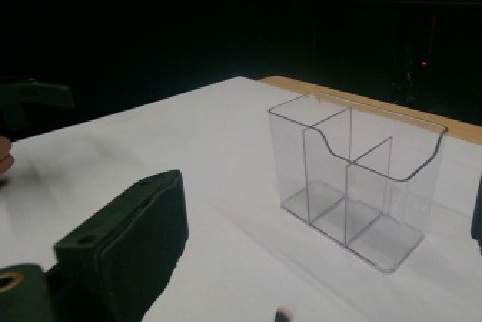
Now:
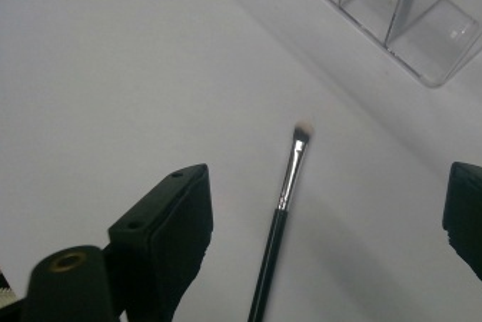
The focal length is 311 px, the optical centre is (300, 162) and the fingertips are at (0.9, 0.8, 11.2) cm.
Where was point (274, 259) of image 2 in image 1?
out of view
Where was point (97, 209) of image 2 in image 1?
out of view
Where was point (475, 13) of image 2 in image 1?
[407, 221]
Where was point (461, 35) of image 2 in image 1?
[400, 235]
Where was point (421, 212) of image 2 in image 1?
out of view
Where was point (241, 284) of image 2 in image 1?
out of view
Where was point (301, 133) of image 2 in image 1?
[281, 316]
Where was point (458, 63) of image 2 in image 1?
[403, 254]
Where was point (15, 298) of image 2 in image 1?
out of view
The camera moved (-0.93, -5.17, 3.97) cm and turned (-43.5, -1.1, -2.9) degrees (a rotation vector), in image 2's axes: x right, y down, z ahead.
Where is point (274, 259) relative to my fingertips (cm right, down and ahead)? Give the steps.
Same point in image 1: out of view, so can't triangulate
Estimated depth ≈ 16.7 cm
Right of the camera = (x - centre x) * depth / focal length = (274 - 300) * 16.7 / 311 = -1.4 cm
Down from the camera = (y - centre y) * depth / focal length = (259 - 162) * 16.7 / 311 = 5.2 cm
Offset = (right, down, depth) - fingertips = (-1.4, 5.2, 16.7) - (0.9, 0.8, 11.2) = (-2.3, 4.4, 5.5) cm
Would the fingertips close on that exact spot? no
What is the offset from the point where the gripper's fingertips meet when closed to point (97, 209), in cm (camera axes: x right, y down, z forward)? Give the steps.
Same point in image 1: out of view, so can't triangulate
Estimated depth ≈ 17.8 cm
Right of the camera = (x - centre x) * depth / focal length = (97 - 300) * 17.8 / 311 = -11.6 cm
Down from the camera = (y - centre y) * depth / focal length = (209 - 162) * 17.8 / 311 = 2.7 cm
Offset = (right, down, depth) - fingertips = (-11.6, 2.7, 17.8) - (0.9, 0.8, 11.2) = (-12.5, 1.9, 6.6) cm
Would the fingertips close on that exact spot? no
